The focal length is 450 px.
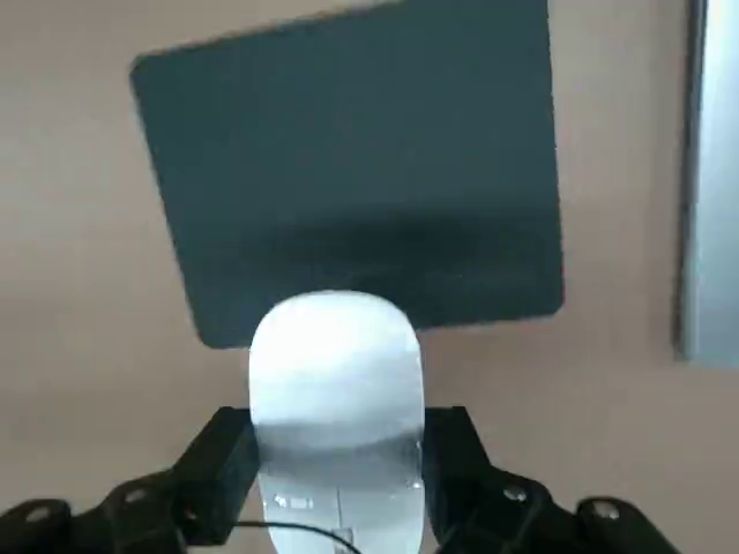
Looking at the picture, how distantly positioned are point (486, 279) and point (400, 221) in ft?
0.177

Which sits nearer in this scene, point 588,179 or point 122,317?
point 588,179

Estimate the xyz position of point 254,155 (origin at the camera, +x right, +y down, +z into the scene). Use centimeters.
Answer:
(-6.0, -6.5, 22.7)

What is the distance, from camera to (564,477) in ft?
0.838

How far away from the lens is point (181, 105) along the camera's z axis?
0.225m

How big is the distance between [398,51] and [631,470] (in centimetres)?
25.5

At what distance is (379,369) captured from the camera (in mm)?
129

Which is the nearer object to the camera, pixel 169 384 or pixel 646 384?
pixel 646 384

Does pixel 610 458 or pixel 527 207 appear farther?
pixel 610 458

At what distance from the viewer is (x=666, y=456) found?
0.245m

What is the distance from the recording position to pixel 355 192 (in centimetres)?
22.6

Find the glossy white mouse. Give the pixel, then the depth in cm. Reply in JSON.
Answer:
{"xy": [336, 394], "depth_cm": 13.0}

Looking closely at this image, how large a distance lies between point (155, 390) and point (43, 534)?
0.671 ft

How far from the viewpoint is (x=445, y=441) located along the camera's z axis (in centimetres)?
11.9

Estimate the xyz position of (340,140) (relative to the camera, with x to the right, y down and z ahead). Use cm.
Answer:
(-1.6, -7.0, 22.0)

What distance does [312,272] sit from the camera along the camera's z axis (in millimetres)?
240

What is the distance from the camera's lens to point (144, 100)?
22.7 cm

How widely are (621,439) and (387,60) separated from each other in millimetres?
234
